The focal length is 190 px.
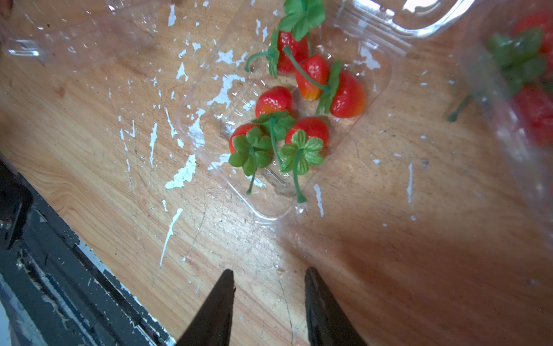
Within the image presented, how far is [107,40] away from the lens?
0.208 m

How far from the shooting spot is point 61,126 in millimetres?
224

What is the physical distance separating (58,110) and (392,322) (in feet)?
1.211

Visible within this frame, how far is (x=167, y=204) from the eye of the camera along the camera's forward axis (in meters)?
0.166

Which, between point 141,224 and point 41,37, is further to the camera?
point 41,37

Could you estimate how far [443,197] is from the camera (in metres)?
0.105

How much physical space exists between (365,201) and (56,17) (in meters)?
0.402

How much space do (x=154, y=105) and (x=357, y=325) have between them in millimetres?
221

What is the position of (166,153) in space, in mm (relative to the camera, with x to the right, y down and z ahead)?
(-91, -13, 170)

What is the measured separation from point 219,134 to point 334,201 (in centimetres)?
9.8

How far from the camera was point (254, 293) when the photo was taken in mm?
136

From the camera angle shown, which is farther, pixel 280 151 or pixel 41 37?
pixel 41 37

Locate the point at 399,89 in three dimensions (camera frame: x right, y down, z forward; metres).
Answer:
(0.077, -0.044, 0.116)

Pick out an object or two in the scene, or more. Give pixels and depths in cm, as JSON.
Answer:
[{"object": "open container", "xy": [269, 206], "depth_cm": 13.6}]

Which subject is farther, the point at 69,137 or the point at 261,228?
the point at 69,137

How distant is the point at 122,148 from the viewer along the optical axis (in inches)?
7.43

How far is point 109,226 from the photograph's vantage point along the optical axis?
18.7 cm

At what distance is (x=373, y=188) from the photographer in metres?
0.116
